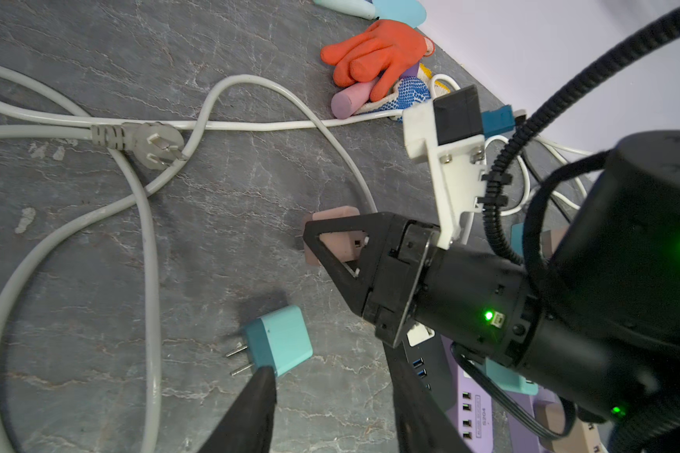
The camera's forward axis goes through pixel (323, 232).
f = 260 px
Suppose the fingertips of the gripper sit at the origin. Along the camera axes, x right, y down, z forward, where is the teal plug, in mm? (-38, 27, 105)
